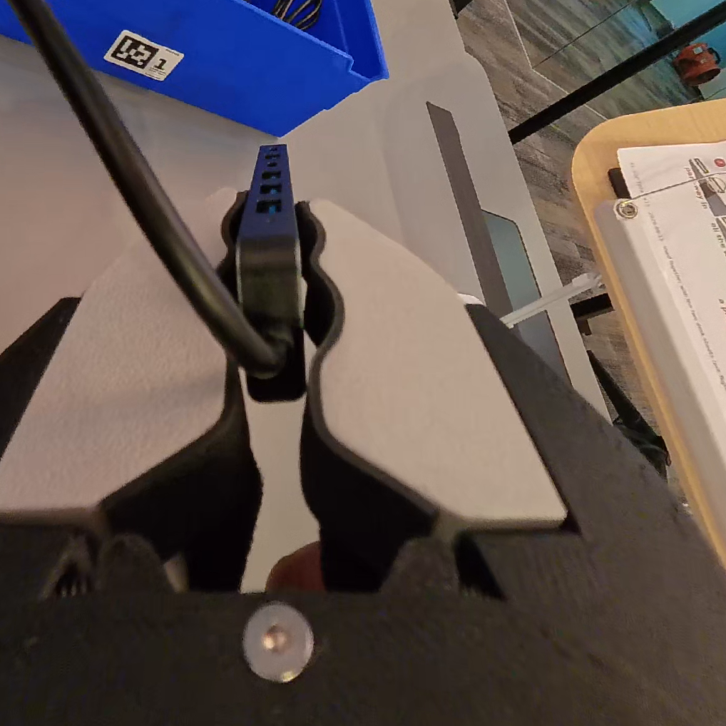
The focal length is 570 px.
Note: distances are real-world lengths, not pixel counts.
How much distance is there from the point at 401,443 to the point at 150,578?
33 mm

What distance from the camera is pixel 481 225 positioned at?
620 millimetres

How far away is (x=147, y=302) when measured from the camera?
8.8 centimetres

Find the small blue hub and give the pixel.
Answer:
[270,192]

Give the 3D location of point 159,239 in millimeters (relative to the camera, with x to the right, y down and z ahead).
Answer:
(-25, -16, 67)

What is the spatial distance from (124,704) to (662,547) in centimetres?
5.5

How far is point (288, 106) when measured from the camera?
1.235ft

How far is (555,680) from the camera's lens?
57 mm

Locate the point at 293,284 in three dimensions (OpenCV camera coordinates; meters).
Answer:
(-0.011, -0.013, 0.088)

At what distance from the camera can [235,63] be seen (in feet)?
1.058

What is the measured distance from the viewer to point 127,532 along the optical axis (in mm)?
65

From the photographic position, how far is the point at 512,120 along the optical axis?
273.9cm

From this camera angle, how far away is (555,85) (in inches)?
133.54
